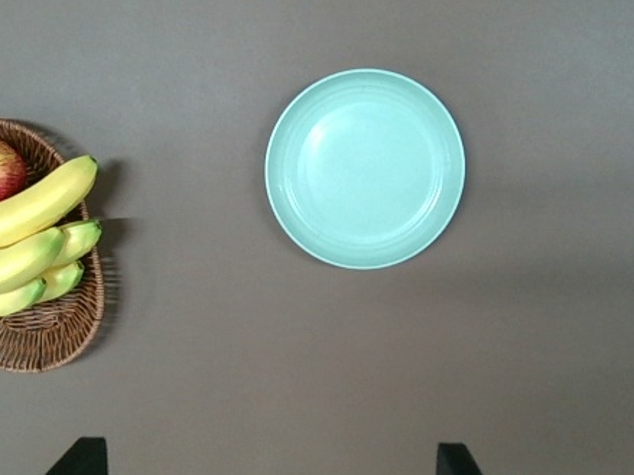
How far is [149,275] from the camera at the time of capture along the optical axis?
0.618m

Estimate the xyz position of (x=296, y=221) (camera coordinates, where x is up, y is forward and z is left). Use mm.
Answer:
(16, 585, 21)

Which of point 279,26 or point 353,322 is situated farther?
point 353,322

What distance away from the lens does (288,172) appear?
58.1 cm

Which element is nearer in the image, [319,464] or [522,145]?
[522,145]

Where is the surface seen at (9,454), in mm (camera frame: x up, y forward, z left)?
(-268, 669, 380)

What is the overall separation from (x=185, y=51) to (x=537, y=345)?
48.8cm

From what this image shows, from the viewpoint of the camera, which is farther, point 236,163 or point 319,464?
point 319,464

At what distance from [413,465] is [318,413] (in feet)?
0.425

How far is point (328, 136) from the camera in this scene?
57.9cm

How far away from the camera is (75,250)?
1.816 feet

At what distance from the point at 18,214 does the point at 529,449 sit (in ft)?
1.982

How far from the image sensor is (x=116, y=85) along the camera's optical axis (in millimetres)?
581

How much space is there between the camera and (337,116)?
57.4 cm

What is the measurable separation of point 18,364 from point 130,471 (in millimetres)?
187

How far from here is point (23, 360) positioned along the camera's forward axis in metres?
0.616

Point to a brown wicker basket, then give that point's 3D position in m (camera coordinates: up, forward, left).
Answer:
[29,338], at (-0.115, 0.625, 0.328)

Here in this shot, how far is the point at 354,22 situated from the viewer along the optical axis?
560mm
